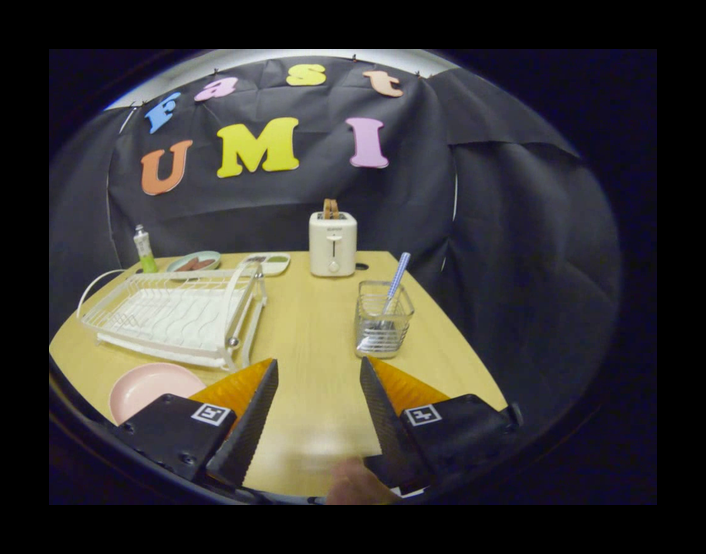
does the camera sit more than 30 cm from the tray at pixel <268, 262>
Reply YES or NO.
YES.
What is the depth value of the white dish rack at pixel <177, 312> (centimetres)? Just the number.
31.0
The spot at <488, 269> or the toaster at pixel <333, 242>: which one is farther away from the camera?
spot at <488, 269>
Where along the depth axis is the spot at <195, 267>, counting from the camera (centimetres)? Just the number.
53.4
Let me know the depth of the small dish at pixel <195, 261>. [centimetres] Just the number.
57.7
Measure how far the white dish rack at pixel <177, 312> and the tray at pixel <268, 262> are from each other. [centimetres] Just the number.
33.7
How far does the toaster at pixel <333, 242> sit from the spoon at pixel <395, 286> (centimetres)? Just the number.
25.0
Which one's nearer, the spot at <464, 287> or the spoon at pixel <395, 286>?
spoon at pixel <395, 286>
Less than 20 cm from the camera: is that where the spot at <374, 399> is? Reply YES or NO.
YES.
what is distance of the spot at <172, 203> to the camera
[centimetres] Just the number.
58.0
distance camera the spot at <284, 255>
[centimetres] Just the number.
66.5
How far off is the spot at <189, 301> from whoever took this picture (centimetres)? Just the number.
35.2
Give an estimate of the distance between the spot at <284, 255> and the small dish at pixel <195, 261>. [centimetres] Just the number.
34.4
